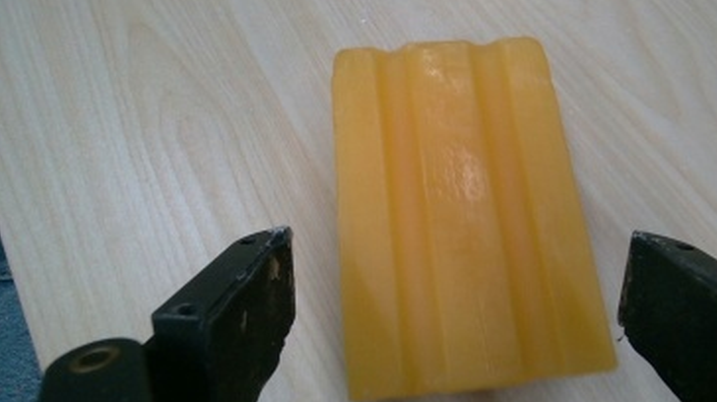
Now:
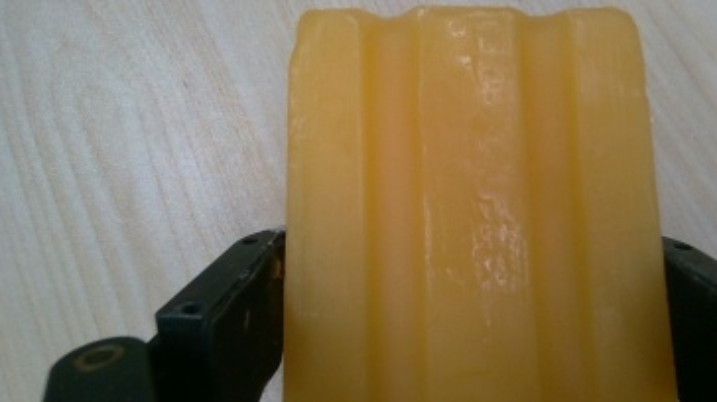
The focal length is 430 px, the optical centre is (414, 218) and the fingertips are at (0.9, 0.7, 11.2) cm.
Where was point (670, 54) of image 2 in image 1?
[579, 71]
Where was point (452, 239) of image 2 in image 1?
[439, 171]
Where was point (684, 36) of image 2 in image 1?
[586, 59]
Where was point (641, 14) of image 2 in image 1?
[556, 48]
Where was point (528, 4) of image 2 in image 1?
[474, 38]
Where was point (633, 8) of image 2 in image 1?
[549, 43]
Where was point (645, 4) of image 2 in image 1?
[558, 42]
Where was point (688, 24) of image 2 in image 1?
[588, 52]
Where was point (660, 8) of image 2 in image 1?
[568, 43]
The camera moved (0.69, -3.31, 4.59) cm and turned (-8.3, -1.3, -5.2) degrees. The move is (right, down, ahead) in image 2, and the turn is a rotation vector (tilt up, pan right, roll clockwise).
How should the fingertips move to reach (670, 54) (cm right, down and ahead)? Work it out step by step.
Same point in image 1: (579, 71)
Lens distortion: small
Corrected for the turn = (579, 71) rotated by (8.3, 1.3, 5.2) degrees = (617, 13)
Disparity in x = 617 - 670 = -53 px
Pixels from centre = 617 - 414 = 203 px
Depth = (focal length * move right - pixels from centre * move ahead) / disparity = (430 * 0.69 - 203 * 4.59) / (-53) = (296.7 - 931.77) / (-53) = -635.07 / (-53) = 12.0 cm
Right of the camera = (x - centre x) * depth / focal length = (670 - 414) * 12.0 / 430 = 7.1 cm
Down from the camera = (y - centre y) * depth / focal length = (54 - 218) * 12.0 / 430 = -4.6 cm
From the fingertips = (right, down, depth) - fingertips = (7.1, -4.6, 12.0) - (0.9, 0.7, 11.2) = (6.2, -5.3, 0.8) cm
Is that point where the fingertips would close? no
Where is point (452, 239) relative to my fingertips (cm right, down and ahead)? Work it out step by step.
Same point in image 1: (439, 171)
Lens distortion: small
Corrected for the turn = (439, 171) rotated by (8.3, 1.3, 5.2) degrees = (457, 109)
Disparity in y = 109 - 239 = -130 px
Pixels from centre = 109 - 218 = -109 px
Depth = (focal length * move down - pixels from centre * move ahead) / disparity = (430 * (-3.31) - (-109) * 4.59) / (-130) = (-1423.3 - (-500.31)) / (-130) = -922.99 / (-130) = 7.1 cm
Right of the camera = (x - centre x) * depth / focal length = (452 - 414) * 7.1 / 430 = 0.6 cm
Down from the camera = (y - centre y) * depth / focal length = (239 - 218) * 7.1 / 430 = 0.3 cm
From the fingertips = (right, down, depth) - fingertips = (0.6, 0.3, 7.1) - (0.9, 0.7, 11.2) = (-0.3, -0.4, -4.1) cm
Is that point where the fingertips would close? maybe
